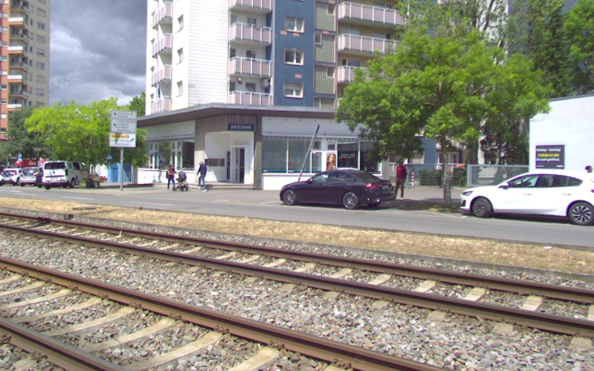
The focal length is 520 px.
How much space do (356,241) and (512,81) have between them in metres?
9.79

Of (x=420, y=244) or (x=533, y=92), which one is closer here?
(x=420, y=244)

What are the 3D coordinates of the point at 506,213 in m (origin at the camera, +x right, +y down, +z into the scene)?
(6.24, 0.78, 16.51)

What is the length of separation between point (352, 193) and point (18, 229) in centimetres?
1150

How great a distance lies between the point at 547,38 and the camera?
40187 millimetres

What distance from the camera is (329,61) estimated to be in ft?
151

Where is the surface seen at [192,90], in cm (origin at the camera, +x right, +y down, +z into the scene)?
(-852, -754, 4099)

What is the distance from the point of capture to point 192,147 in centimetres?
4119

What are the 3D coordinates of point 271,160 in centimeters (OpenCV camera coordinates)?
(-159, -149, 3121)

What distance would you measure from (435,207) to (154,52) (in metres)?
35.3

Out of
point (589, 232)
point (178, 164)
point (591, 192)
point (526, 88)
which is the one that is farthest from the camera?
point (178, 164)

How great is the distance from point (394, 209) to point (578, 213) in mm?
6474

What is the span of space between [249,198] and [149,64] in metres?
31.5

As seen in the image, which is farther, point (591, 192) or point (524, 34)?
point (524, 34)

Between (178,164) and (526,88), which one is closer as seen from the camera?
(526,88)

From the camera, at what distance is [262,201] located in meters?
24.7

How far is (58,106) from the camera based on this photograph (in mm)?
34094

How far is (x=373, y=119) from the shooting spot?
59.8 feet

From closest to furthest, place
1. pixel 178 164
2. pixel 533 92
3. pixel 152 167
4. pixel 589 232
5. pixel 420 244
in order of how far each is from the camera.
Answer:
pixel 420 244 < pixel 589 232 < pixel 533 92 < pixel 178 164 < pixel 152 167

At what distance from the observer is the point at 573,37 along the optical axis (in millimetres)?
45054

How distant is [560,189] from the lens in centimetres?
1551

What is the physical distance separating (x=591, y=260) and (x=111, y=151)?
1229 inches

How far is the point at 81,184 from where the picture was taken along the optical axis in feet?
112
